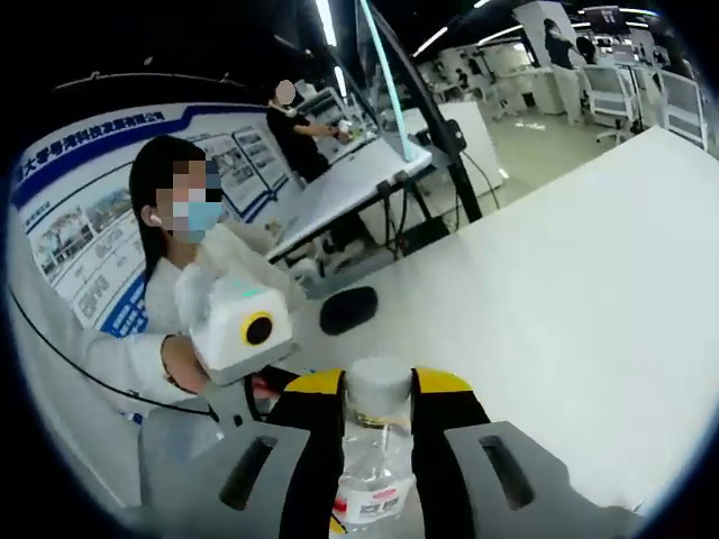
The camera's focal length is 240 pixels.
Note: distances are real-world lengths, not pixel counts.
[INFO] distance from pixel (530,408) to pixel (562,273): 15.9 centimeters
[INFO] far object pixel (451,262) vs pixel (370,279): Pixel (370,279)
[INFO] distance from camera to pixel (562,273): 21.3 centimeters
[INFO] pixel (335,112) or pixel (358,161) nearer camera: Pixel (358,161)
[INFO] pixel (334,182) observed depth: 41.5 centimeters
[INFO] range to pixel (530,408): 14.1 centimeters
